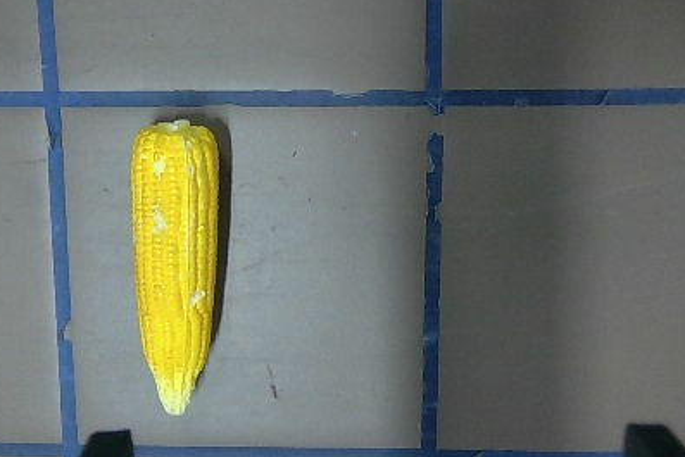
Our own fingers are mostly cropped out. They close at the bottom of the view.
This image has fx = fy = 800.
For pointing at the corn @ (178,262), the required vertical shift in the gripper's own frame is down.
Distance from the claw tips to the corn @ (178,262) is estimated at 33.0cm.
